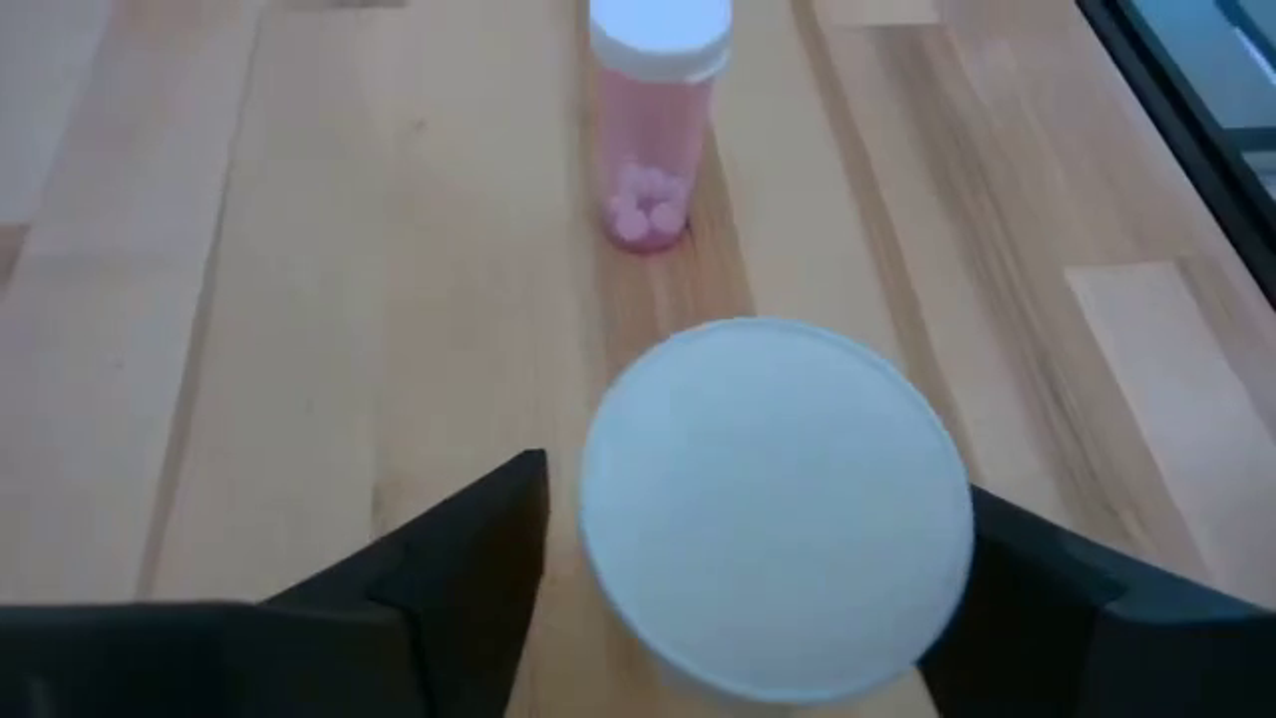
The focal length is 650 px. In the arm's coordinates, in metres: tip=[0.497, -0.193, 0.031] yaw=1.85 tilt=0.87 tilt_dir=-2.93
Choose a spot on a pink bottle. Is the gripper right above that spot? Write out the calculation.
Pink bottle: at (658, 38)
Going straight down, the gripper lands at: (704, 477)
Gap right in the picture ~ -0.010 m
Gap up in the picture ~ 0.067 m
Picture right, in the arm's axes = (cos(yaw), sin(yaw)) = (cos(1.85), sin(1.85)) = (-0.276, 0.961)
Picture up, in the arm's axes = (-sin(yaw), cos(yaw)) = (-0.961, -0.276)
Move = gap right * picture right + gap up * picture up = -0.010 * (-0.276, 0.961) + 0.067 * (-0.961, -0.276) = (-0.062, -0.028) m
Target = tip + move = (0.497, -0.193) + (-0.062, -0.028) = (0.435, -0.221) m
Distance to move = sqrt((-0.062)**2 + (-0.028)**2) = 0.068 m
Lined up (within 0.02 m)? 0.068 >= 0.02, so no
